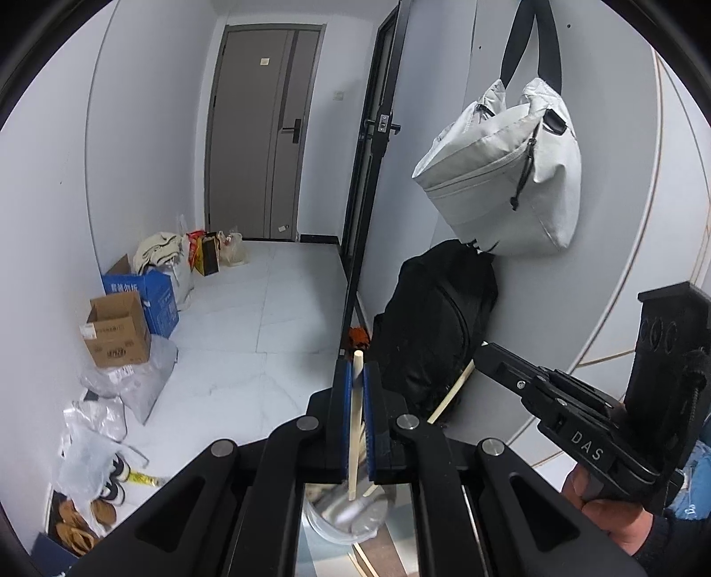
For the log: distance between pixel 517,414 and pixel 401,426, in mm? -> Roughly 454 mm
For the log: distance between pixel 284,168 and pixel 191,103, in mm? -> Roughly 1029 mm
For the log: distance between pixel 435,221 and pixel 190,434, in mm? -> Roughly 1085 mm
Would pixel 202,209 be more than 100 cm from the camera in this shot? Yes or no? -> Yes
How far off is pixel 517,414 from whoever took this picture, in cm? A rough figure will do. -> Roughly 39 cm
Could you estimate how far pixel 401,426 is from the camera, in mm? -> Roughly 72 mm
